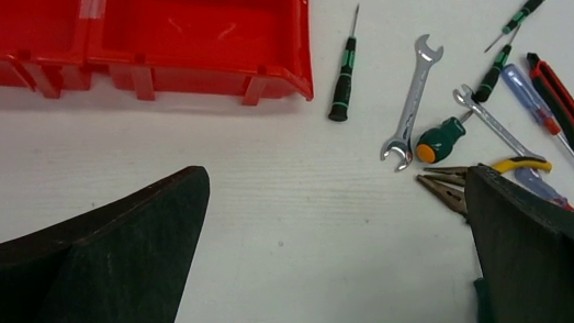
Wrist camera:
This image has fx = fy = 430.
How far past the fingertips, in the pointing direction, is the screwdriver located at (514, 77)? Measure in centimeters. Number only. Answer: 29.7
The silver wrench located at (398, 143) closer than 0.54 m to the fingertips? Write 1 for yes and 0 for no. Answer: 1
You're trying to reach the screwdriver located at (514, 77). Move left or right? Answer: right
